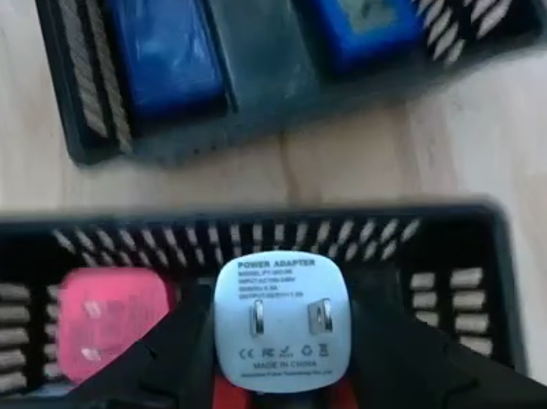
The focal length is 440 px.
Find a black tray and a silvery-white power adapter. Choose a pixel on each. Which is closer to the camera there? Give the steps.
Black tray: at (449, 246), depth ~ 14.0 cm
Silvery-white power adapter: at (282, 290), depth ~ 10.2 cm
Depths: 10.2 < 14.0
Closer: silvery-white power adapter
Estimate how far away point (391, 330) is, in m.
0.079
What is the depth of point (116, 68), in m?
0.176
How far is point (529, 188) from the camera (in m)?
0.181
